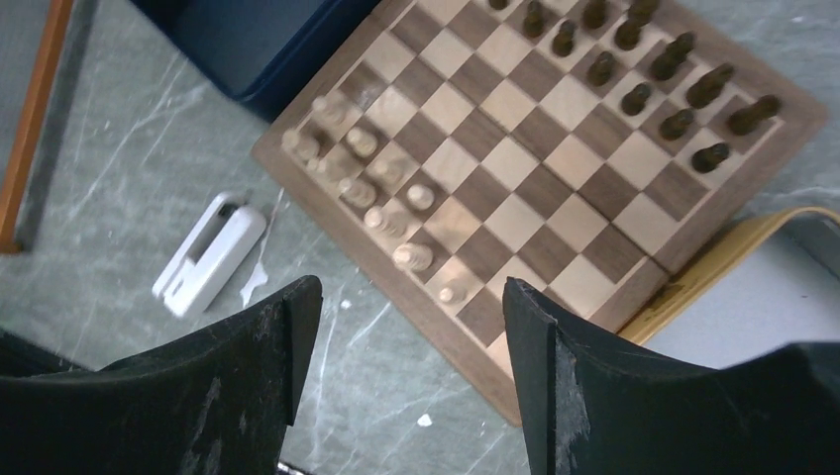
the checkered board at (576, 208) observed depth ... 29.1 centimeters
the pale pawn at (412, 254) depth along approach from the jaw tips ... 7.6 centimeters
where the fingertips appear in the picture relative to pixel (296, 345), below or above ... above
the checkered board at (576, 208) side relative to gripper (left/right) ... right
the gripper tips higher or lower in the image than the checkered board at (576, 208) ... lower
